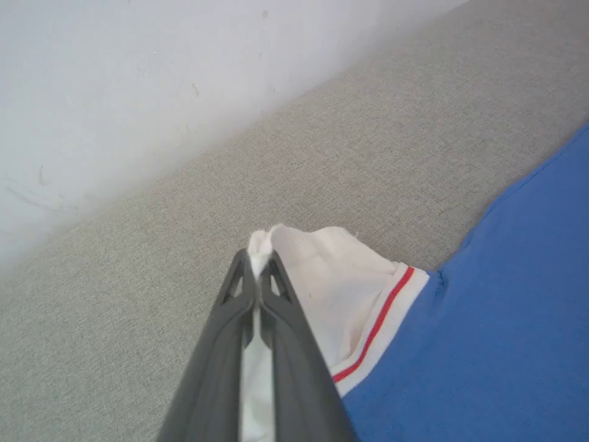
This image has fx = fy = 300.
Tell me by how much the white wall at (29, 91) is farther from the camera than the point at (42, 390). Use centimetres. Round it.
7

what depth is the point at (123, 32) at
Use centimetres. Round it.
29

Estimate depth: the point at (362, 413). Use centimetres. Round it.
18

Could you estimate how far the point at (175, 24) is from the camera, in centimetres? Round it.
32

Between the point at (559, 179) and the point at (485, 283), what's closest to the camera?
point at (485, 283)

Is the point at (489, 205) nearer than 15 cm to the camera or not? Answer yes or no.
No

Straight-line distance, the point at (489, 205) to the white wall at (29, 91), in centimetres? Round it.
45

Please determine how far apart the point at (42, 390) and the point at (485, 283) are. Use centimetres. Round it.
34

